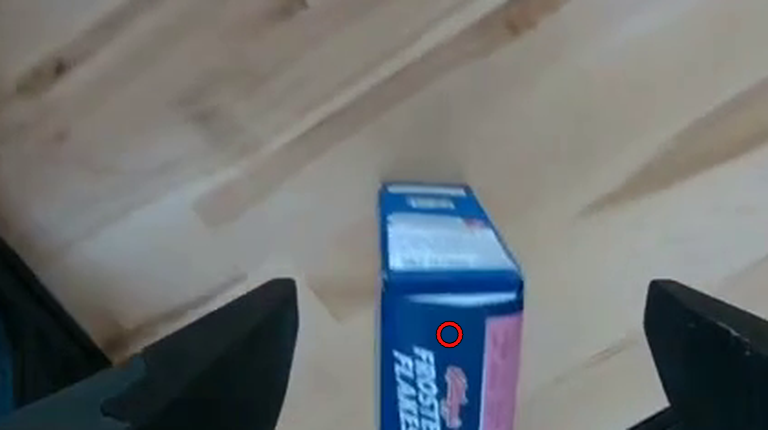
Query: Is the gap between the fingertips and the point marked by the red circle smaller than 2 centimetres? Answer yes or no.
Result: No
